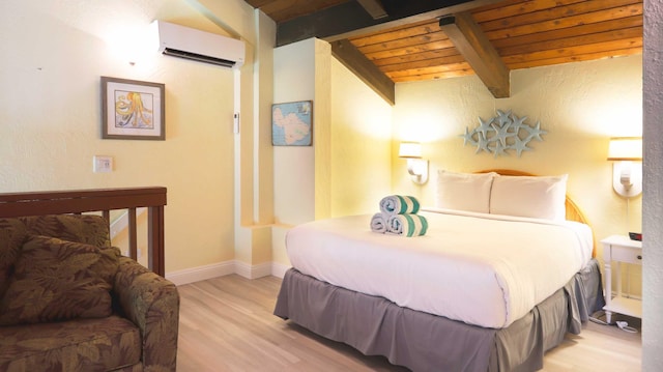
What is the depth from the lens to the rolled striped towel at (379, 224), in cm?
293.0
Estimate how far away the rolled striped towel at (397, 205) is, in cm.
293.4
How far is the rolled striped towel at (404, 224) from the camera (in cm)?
281.6
